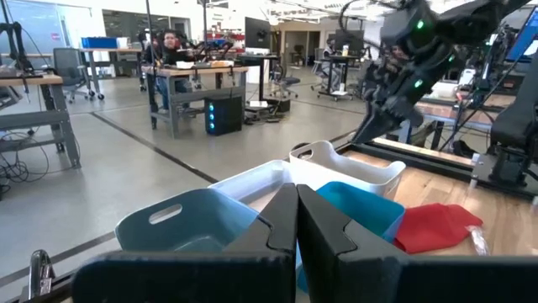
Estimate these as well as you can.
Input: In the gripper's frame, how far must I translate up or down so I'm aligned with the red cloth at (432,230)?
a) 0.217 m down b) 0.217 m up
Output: a
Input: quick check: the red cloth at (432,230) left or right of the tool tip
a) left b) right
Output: b
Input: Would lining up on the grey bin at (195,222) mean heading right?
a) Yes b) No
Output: b
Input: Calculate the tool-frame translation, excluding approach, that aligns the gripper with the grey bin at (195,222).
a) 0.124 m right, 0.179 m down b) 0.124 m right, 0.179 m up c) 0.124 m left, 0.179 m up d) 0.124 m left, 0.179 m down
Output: d
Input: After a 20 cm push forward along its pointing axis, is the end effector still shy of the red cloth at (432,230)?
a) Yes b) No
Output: a
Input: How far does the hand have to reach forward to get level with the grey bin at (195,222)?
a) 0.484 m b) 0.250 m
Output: b
